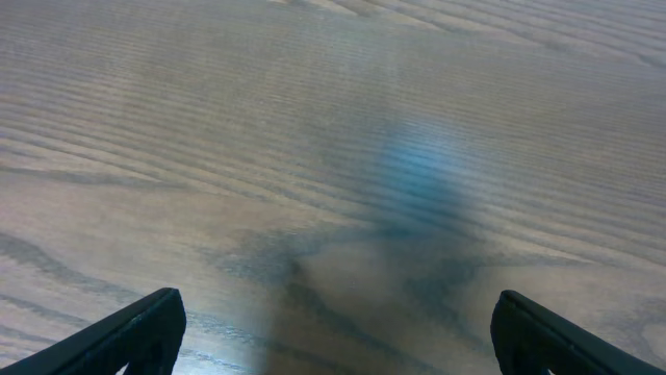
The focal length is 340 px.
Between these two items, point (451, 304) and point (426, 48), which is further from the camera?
point (426, 48)

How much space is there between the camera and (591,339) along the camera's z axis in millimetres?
66

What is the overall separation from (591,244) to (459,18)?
20.6 centimetres

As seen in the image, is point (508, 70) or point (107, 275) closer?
point (107, 275)

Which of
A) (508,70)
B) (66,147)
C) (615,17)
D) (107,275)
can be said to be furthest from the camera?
(615,17)

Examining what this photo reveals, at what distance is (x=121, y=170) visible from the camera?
8.45 inches

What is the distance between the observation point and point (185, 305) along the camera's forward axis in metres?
0.183

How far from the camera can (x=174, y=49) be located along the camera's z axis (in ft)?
0.850

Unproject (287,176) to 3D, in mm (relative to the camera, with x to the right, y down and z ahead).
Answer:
(-31, -7, 219)

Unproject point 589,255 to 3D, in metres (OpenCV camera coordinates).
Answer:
(0.156, 0.042, 0.206)

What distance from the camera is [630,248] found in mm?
209

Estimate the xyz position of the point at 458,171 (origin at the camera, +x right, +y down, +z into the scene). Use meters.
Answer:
(0.082, -0.011, 0.226)

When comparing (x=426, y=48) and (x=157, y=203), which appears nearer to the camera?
(x=157, y=203)

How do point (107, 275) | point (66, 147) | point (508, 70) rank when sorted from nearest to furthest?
point (107, 275) → point (66, 147) → point (508, 70)

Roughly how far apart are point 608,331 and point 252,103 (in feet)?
0.856

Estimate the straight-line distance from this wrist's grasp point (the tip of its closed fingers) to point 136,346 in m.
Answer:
0.048

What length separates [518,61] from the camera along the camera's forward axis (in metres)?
0.272

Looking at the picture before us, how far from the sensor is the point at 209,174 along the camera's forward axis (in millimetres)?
217

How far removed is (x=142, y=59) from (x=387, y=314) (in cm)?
25.1

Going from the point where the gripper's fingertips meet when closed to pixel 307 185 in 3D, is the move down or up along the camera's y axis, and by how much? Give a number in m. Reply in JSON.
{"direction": "up", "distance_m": 0.035}

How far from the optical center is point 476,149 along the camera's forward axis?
235mm

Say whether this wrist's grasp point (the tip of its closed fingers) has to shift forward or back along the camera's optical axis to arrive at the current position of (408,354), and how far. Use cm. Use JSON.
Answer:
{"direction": "forward", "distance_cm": 8.3}

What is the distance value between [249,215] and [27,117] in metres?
0.171

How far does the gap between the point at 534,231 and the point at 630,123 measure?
129 millimetres

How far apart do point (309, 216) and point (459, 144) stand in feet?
0.382

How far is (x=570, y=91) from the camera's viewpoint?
0.858ft

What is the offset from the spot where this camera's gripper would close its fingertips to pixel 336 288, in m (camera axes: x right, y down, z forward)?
(0.002, 0.023, 0.096)
